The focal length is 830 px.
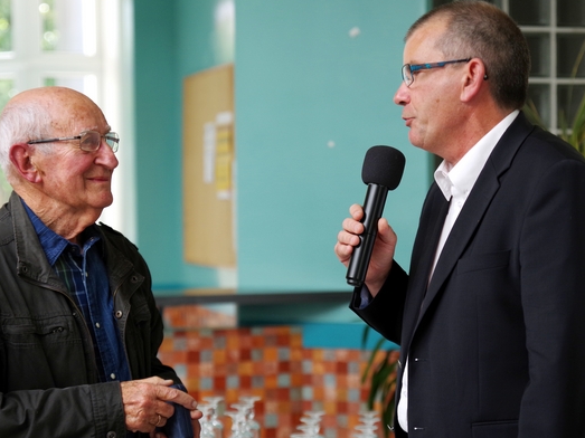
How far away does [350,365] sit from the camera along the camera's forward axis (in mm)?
3944

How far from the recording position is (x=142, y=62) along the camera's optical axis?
565 cm

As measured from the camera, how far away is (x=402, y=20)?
3915 mm

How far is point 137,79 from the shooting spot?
18.4 ft

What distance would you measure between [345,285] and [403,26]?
1256mm

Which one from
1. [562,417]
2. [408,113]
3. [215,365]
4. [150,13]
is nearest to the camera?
[562,417]

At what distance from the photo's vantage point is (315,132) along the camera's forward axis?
4027 millimetres

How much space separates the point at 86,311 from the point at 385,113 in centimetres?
255

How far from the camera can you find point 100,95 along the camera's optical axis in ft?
23.7

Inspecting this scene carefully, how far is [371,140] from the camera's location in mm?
3954

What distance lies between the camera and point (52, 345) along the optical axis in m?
1.55

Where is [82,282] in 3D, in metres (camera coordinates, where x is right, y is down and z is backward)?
(-0.43, 0.13, -1.67)

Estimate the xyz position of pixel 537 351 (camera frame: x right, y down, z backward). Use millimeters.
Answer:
(399, 216, -1361)

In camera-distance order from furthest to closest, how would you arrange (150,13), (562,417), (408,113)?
(150,13)
(408,113)
(562,417)

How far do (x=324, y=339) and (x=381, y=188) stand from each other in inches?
92.1

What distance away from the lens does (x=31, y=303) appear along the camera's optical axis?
1.55m

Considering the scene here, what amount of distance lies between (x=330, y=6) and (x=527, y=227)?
2.82 metres

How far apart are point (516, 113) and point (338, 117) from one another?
241cm

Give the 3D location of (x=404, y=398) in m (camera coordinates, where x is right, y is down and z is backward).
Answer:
(0.22, 0.36, -1.67)

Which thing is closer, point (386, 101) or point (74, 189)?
point (74, 189)

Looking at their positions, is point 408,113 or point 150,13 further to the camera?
point 150,13

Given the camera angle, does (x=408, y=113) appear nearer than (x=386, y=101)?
Yes

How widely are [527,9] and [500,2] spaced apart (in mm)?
144
